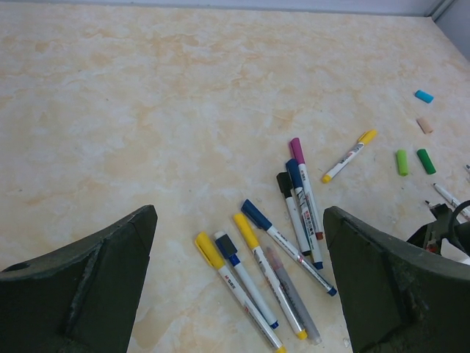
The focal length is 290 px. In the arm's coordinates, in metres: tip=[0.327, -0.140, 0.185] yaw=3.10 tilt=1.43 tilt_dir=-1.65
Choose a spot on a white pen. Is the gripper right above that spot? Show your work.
White pen: at (224, 243)
Where the gripper would land: (202, 281)
Error right in the image ≈ 0.018 m
Error up in the image ≈ 0.037 m
Image right, in the arm's axes = (cos(yaw), sin(yaw)) = (cos(3.10), sin(3.10)) = (-0.999, 0.042)
Image up, in the arm's axes = (-sin(yaw), cos(yaw)) = (-0.042, -0.999)
Move = error right * image right + error up * image up = 0.018 * (-0.999, 0.042) + 0.037 * (-0.042, -0.999) = (-0.020, -0.036) m
New position = tip + move = (0.327, -0.140) + (-0.020, -0.036) = (0.307, -0.176) m
Distance to move = sqrt((-0.020)^2 + (-0.036)^2) = 0.041 m
Lined up (within 0.02 m)? 0.041 >= 0.02, so no
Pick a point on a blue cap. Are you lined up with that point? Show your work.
Blue cap: at (252, 212)
Where the gripper would land: (202, 281)
Error right in the image ≈ 0.049 m
Error up in the image ≈ 0.075 m
Image right, in the arm's axes = (cos(yaw), sin(yaw)) = (cos(3.10), sin(3.10)) = (-0.999, 0.042)
Image up, in the arm's axes = (-sin(yaw), cos(yaw)) = (-0.042, -0.999)
Move = error right * image right + error up * image up = 0.049 * (-0.999, 0.042) + 0.075 * (-0.042, -0.999) = (-0.052, -0.073) m
New position = tip + move = (0.327, -0.140) + (-0.052, -0.073) = (0.275, -0.213) m
Distance to move = sqrt((-0.052)^2 + (-0.073)^2) = 0.090 m
Lined up (within 0.02 m)? 0.090 >= 0.02, so no
